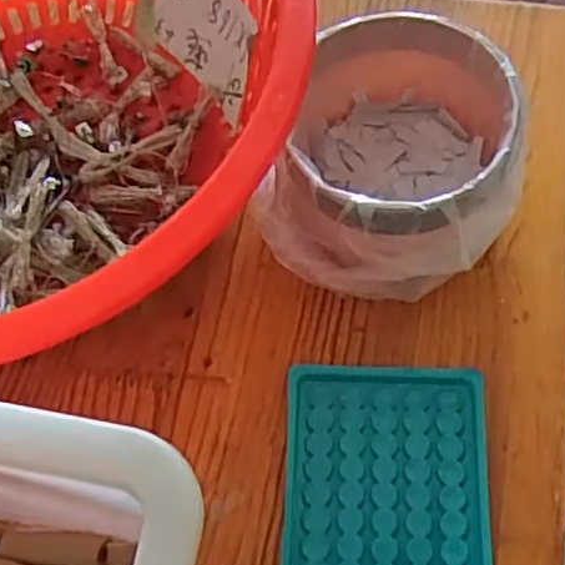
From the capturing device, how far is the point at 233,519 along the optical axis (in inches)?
15.05

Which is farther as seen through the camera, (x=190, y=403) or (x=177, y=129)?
(x=177, y=129)

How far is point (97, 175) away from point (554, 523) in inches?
11.42

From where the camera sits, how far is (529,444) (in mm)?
378

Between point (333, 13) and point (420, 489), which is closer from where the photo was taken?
point (420, 489)

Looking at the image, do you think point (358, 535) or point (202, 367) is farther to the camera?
point (202, 367)

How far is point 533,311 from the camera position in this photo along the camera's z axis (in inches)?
15.86

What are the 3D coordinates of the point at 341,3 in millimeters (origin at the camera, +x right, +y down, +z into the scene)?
(39, -185, 505)

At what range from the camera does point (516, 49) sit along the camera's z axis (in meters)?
0.469

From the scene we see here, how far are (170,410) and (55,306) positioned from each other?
0.116m

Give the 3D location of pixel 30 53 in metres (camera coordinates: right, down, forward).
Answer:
(-0.158, -0.145, 0.486)

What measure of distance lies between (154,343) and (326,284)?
0.319ft

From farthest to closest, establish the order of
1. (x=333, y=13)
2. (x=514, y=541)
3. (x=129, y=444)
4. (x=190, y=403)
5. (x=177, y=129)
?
(x=333, y=13), (x=177, y=129), (x=190, y=403), (x=514, y=541), (x=129, y=444)

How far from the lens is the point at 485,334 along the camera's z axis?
0.403m

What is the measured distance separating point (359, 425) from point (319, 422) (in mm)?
19

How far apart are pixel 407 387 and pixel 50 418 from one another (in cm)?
18.0

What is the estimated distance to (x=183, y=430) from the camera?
1.310 feet

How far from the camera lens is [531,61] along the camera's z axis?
0.462m

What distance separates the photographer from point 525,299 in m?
0.405

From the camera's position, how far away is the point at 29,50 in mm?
487

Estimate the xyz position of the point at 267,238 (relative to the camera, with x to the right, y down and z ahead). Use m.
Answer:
(-0.008, -0.024, 0.425)

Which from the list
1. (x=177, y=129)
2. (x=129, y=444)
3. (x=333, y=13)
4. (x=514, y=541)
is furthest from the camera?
(x=333, y=13)

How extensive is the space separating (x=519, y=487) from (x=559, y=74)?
24.1 cm
